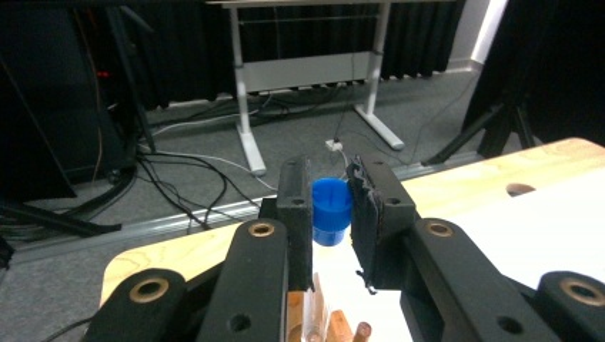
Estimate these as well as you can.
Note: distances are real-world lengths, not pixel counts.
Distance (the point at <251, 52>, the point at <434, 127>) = 1.15 metres
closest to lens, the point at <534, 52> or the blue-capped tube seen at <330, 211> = the blue-capped tube seen at <330, 211>
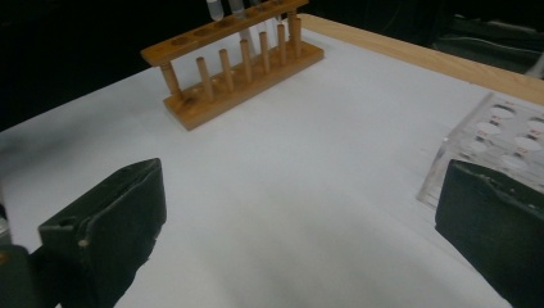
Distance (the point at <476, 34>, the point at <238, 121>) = 1.97 metres
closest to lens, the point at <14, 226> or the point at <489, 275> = the point at <489, 275>
